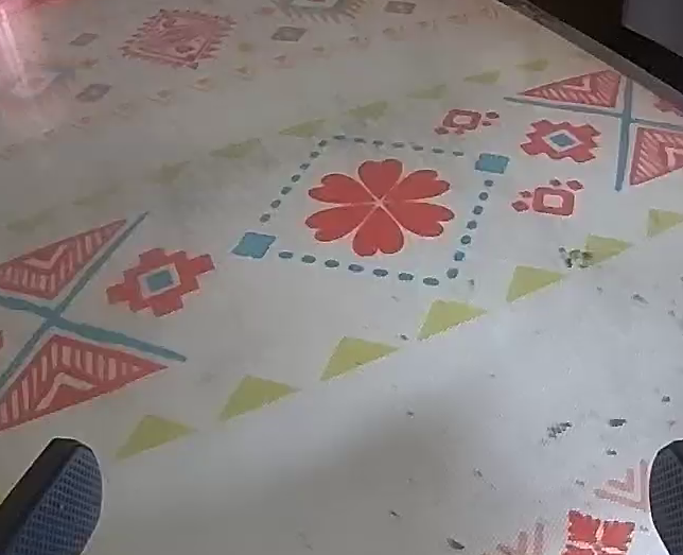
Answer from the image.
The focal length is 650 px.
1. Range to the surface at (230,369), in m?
0.189 metres
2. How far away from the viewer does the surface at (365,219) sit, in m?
0.232 metres
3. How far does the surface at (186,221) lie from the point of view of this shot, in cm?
24.1 centimetres
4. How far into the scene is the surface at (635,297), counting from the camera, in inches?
7.6 inches
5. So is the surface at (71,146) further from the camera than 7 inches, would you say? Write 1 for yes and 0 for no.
1
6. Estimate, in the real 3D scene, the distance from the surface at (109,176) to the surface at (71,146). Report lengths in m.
0.041 metres
